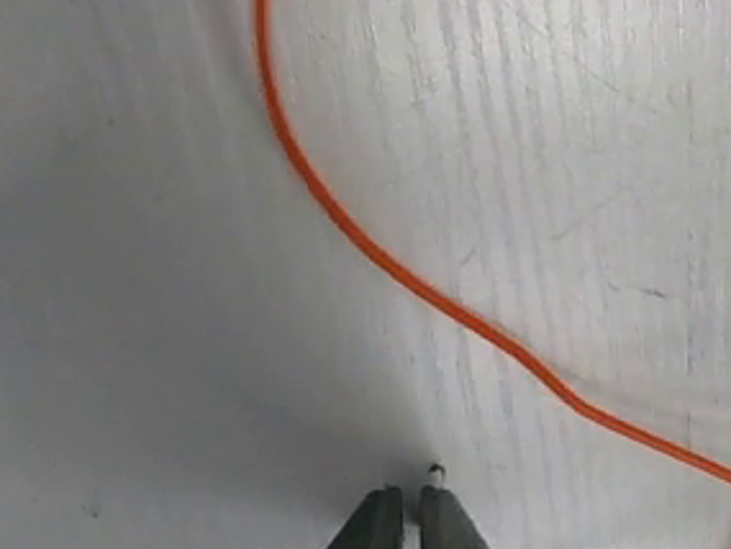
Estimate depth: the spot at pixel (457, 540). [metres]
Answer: I'd estimate 0.115 metres.
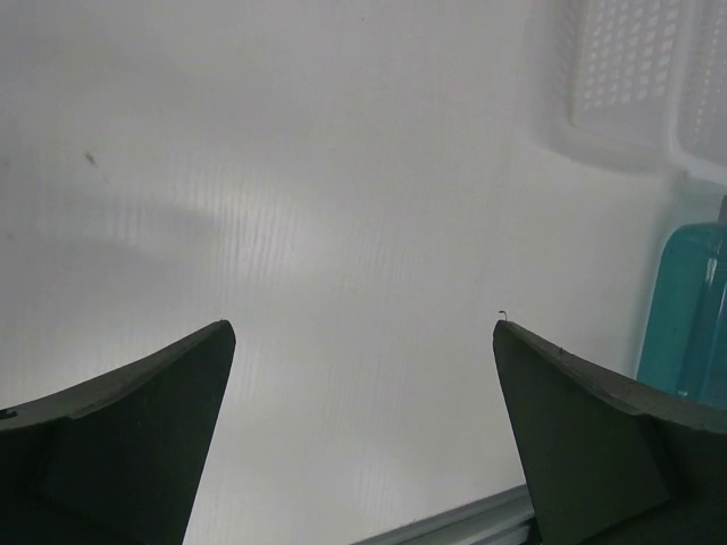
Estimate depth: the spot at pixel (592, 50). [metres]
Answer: I'd estimate 0.387 metres.
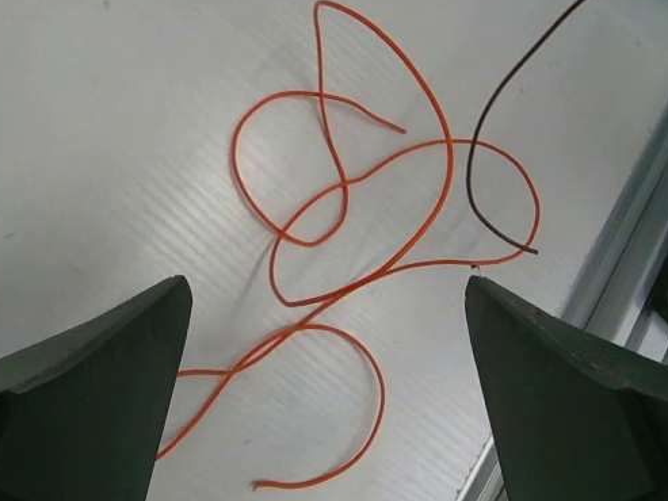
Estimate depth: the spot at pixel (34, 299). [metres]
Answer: I'd estimate 0.193 metres.
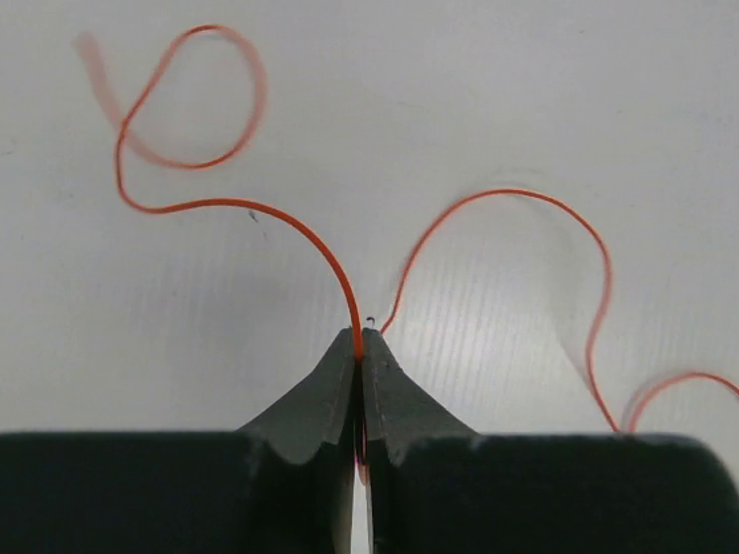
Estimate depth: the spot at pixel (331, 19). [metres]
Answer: I'd estimate 0.244 metres.
